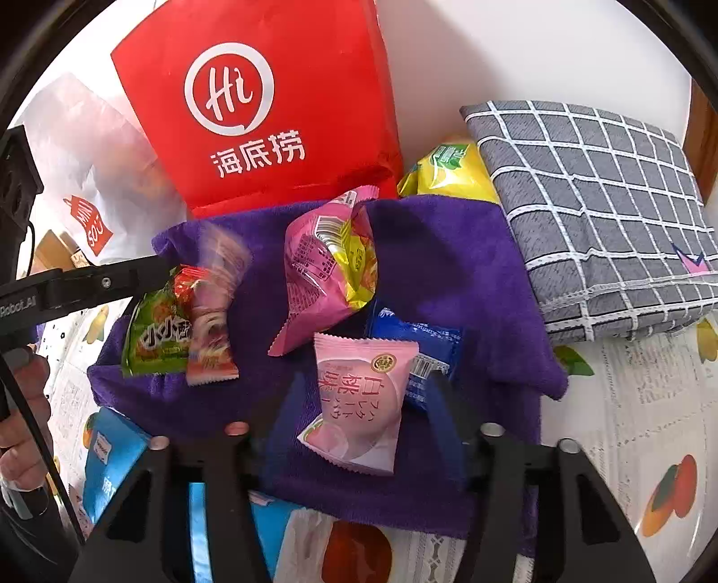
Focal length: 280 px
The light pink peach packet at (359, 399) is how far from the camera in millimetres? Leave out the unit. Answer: 121
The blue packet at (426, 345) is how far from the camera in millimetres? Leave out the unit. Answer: 146
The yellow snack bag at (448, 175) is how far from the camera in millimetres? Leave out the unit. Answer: 204
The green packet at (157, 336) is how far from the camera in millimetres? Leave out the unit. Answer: 162
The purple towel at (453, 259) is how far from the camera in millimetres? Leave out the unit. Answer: 194
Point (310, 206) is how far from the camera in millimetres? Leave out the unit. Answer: 223
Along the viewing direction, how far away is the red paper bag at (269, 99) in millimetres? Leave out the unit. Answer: 152
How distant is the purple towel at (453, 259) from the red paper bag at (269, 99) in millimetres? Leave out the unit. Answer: 184
